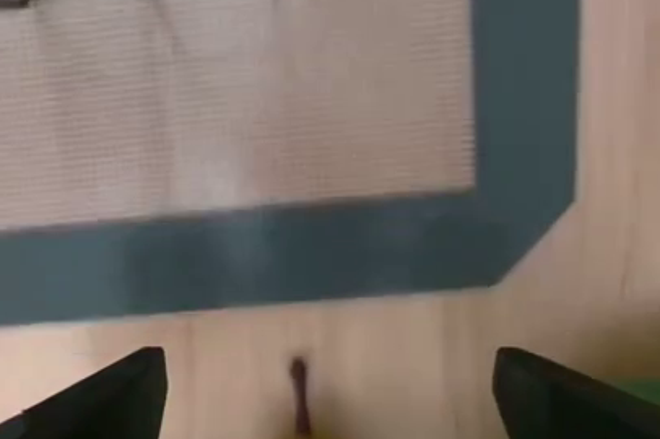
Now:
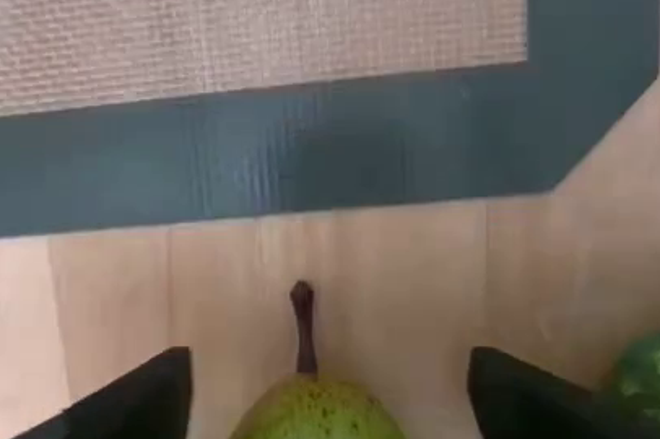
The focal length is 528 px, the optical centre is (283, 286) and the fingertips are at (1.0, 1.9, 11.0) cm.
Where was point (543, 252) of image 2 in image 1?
[489, 332]
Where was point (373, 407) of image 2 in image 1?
out of view
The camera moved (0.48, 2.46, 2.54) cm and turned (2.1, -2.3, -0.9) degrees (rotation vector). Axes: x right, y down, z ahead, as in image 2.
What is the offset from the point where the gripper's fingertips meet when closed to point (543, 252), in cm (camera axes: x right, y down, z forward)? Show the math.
Same point in image 1: (489, 332)
Lens distortion: small
Without the rotation = (489, 332) rotated by (-2.1, 2.3, 0.9) degrees = (514, 356)
Shift in y = 356 - 252 = 104 px
Pixels from centre = 356 - 286 = 70 px
Depth = (focal length * move down - pixels from centre * move ahead) / shift = (528 * 2.46 - 70 * 2.54) / 104 = (1298.88 - 177.8) / 104 = 1121.08 / 104 = 10.8 cm
Right of the camera = (x - centre x) * depth / focal length = (543 - 283) * 10.8 / 528 = 5.3 cm
Down from the camera = (y - centre y) * depth / focal length = (252 - 286) * 10.8 / 528 = -0.7 cm
Offset = (right, down, depth) - fingertips = (5.3, -0.7, 10.8) - (1.0, 1.9, 11.0) = (4.3, -2.6, -0.2) cm
Between the fingers? no
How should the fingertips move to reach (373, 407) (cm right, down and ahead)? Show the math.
Same point in image 1: out of view, so can't triangulate
Depth ≈ 9.6 cm
Right of the camera = (x - centre x) * depth / focal length = (373 - 283) * 9.6 / 528 = 1.6 cm
Down from the camera = (y - centre y) * depth / focal length = (407 - 286) * 9.6 / 528 = 2.2 cm
Offset = (right, down, depth) - fingertips = (1.6, 2.2, 9.6) - (1.0, 1.9, 11.0) = (0.6, 0.3, -1.4) cm
Between the fingers? yes
